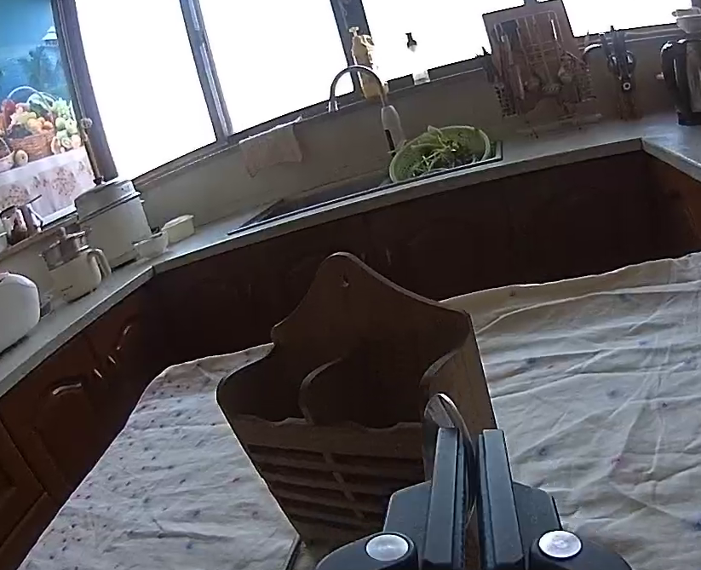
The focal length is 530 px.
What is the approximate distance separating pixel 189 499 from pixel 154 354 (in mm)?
1149

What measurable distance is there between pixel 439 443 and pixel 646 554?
0.219m

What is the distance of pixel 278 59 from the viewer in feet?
6.574

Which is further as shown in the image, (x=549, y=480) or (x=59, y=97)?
(x=59, y=97)

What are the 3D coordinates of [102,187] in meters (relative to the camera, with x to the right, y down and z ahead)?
(-0.942, -0.360, 1.791)

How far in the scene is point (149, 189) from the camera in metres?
2.164

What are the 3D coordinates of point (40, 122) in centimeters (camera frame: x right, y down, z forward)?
(-141.7, -71.2, 196.6)

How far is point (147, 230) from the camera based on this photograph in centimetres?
190.1

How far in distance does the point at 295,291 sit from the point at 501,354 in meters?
1.018

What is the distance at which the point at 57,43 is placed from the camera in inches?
81.53

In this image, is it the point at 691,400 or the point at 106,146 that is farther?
the point at 106,146

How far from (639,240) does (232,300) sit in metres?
1.134

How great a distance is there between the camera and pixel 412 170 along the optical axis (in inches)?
58.49

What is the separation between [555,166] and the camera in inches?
45.53

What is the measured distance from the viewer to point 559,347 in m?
0.469

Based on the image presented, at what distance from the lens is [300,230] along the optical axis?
4.584 ft

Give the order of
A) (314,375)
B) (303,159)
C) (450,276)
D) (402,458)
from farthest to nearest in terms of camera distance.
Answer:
(303,159)
(450,276)
(314,375)
(402,458)

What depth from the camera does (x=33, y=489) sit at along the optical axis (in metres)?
0.986

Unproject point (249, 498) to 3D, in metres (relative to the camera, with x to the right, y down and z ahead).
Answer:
(-0.094, 0.181, 0.425)

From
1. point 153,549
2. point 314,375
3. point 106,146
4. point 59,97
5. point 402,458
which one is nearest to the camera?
point 402,458

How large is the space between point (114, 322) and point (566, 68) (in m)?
1.507

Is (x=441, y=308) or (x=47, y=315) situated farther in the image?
(x=47, y=315)

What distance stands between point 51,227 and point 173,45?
36.63 inches
